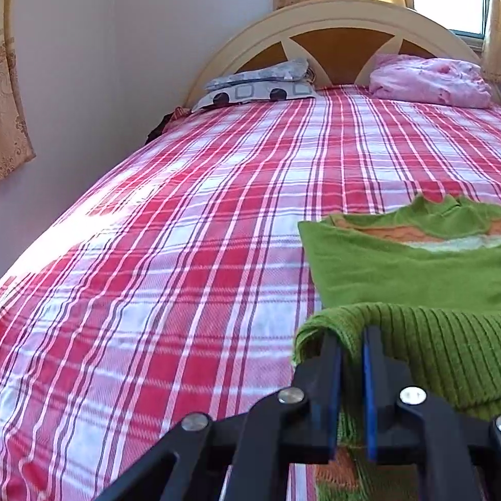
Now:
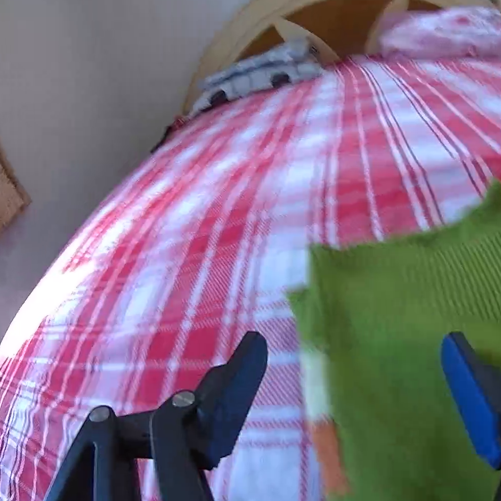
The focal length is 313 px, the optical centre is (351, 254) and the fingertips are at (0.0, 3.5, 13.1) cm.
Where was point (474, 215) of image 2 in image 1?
[403, 210]
